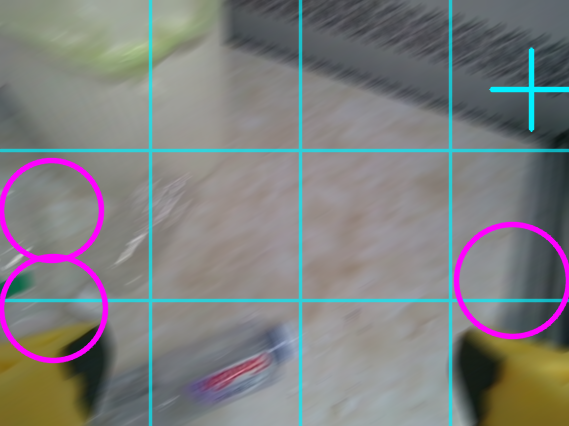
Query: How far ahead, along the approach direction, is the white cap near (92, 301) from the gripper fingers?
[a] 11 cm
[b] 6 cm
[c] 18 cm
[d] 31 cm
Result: [c] 18 cm
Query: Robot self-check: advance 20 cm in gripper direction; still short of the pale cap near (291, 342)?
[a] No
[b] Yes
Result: [a] No
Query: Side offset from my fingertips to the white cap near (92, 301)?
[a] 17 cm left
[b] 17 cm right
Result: [a] 17 cm left
